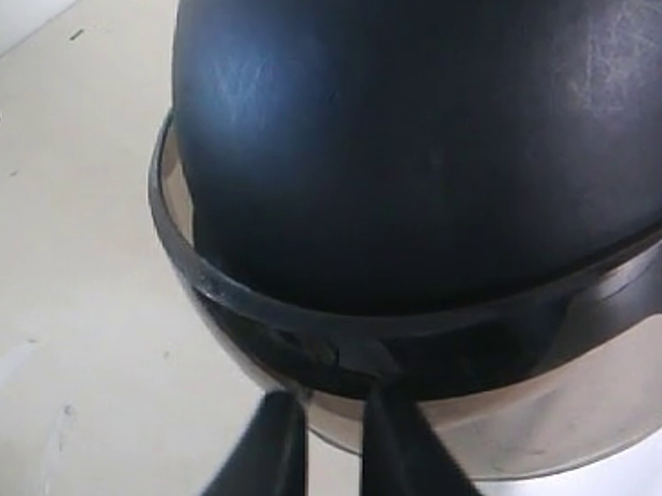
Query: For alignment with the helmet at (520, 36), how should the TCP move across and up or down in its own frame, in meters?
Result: right: 0.047, then up: 0.035
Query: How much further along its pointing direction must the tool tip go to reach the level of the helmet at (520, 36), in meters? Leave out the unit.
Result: 0.120
